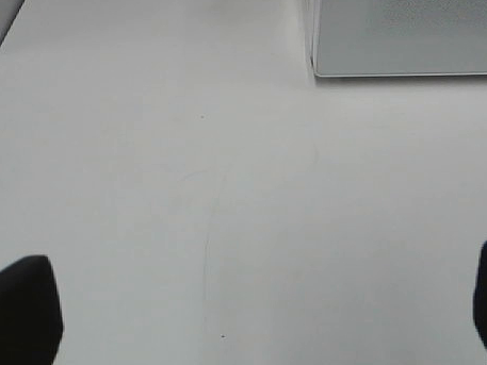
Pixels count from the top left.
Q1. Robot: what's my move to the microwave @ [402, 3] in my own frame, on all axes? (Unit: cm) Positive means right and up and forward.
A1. (+12.4, +4.1, +38.5)

